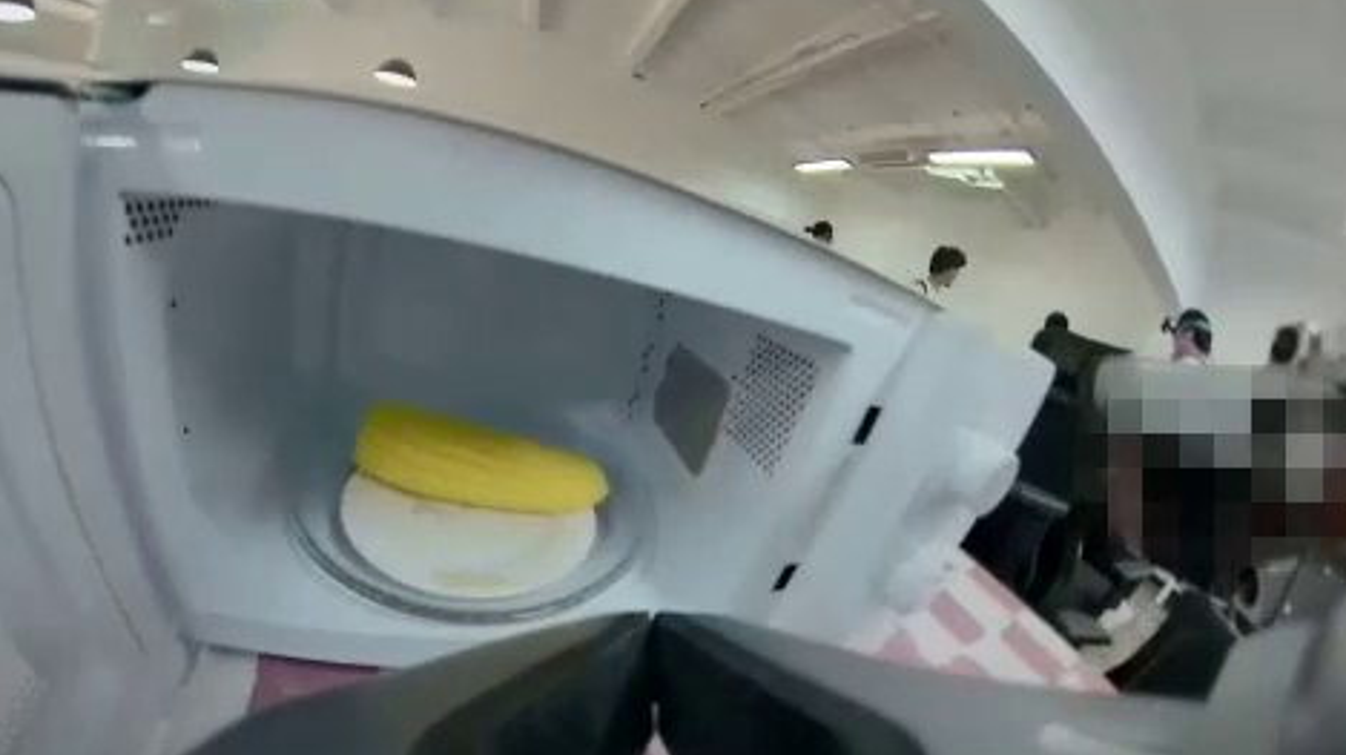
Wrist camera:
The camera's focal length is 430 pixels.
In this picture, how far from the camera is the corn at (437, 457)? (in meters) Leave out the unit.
0.237
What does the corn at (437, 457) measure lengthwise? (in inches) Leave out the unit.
5.9
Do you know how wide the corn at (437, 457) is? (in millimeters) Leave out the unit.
47
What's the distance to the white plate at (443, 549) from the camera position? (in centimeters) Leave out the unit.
21.4
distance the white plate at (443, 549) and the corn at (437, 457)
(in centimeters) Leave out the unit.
5.3
